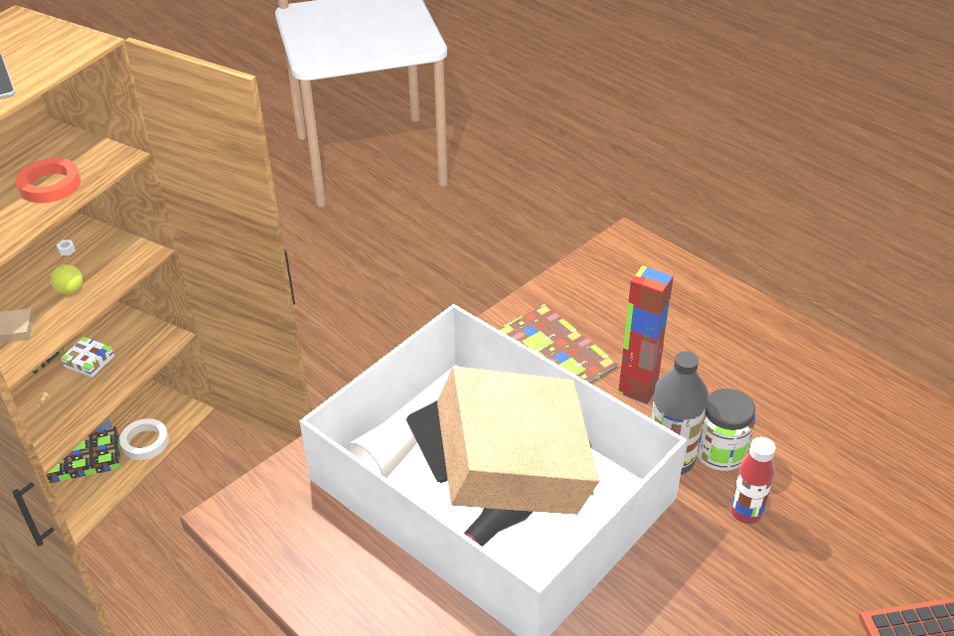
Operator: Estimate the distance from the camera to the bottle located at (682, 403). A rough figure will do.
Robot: 1.4 metres
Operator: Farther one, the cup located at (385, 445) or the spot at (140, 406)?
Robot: The spot at (140, 406)
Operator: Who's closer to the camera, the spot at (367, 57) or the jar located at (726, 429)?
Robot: The jar located at (726, 429)
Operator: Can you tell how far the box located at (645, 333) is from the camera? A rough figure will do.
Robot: 1.5 metres
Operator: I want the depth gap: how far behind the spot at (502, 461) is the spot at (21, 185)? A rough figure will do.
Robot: 0.8 metres
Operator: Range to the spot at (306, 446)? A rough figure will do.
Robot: 1.5 metres
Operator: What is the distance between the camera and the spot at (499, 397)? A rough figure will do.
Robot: 1.4 metres
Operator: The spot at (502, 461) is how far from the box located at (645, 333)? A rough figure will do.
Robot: 0.3 metres
